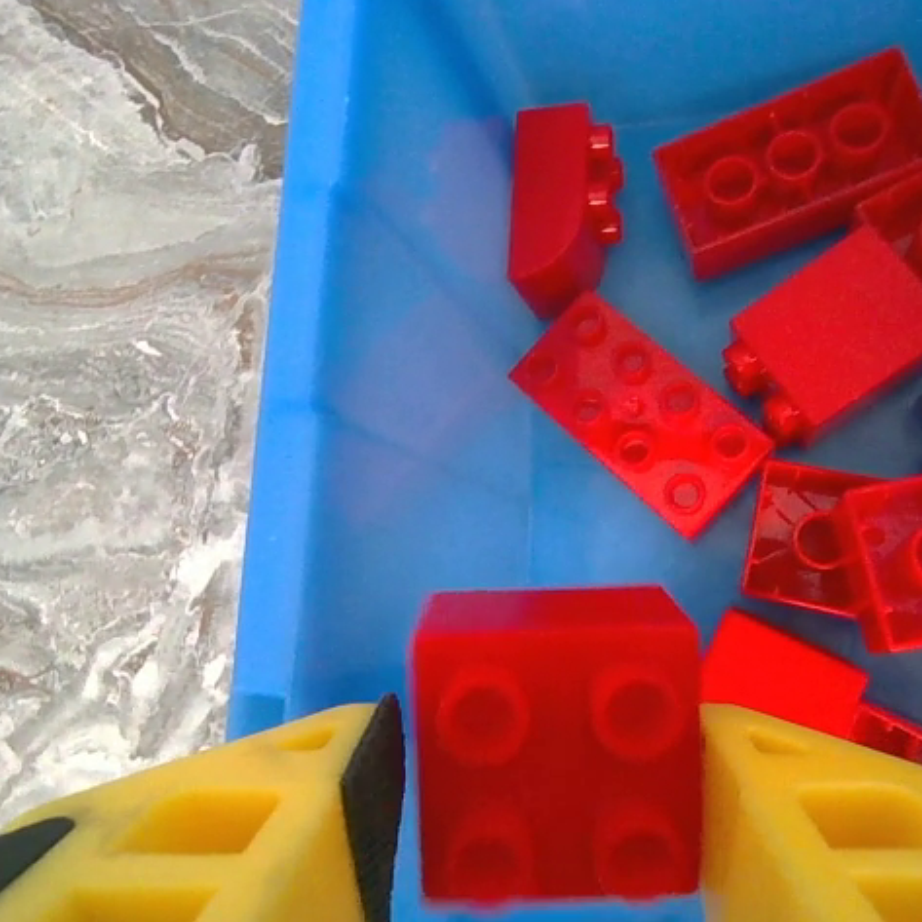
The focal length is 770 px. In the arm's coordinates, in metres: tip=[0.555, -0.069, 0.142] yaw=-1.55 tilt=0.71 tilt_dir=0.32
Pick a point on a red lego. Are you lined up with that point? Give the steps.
Red lego: at (554, 696)
Spot straight below the gripper: (538, 747)
Error right in the picture ≈ 0.005 m
Error up in the picture ≈ 0.007 m
Picture right, in the arm's axes = (cos(yaw), sin(yaw)) = (cos(-1.55), sin(-1.55)) = (0.021, -1.000)
Picture up, in the arm's axes = (-sin(yaw), cos(yaw)) = (1.000, 0.021)
Move = error right * picture right + error up * picture up = 0.005 * (0.021, -1.000) + 0.007 * (1.000, 0.021) = (0.007, -0.005) m
New position = tip + move = (0.555, -0.069) + (0.007, -0.005) = (0.562, -0.074) m
Length of the move = sqrt(0.007^2 + (-0.005)^2) = 0.009 m
Lined up (within 0.02 m)? 0.009 < 0.02, so yes
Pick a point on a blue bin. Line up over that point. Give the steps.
Blue bin: at (412, 476)
Spot straight below the gripper: (538, 747)
Error right in the picture ≈ -0.033 m
Error up in the picture ≈ 0.043 m
Picture right, in the arm's axes = (cos(yaw), sin(yaw)) = (cos(-1.55), sin(-1.55)) = (0.021, -1.000)
Picture up, in the arm's axes = (-sin(yaw), cos(yaw)) = (1.000, 0.021)
Move = error right * picture right + error up * picture up = -0.033 * (0.021, -1.000) + 0.043 * (1.000, 0.021) = (0.042, 0.034) m
New position = tip + move = (0.555, -0.069) + (0.042, 0.034) = (0.597, -0.035) m
Length of the move = sqrt(0.042^2 + 0.034^2) = 0.054 m
Lined up before moving (within 0.02 m)? 0.054 >= 0.02, so no
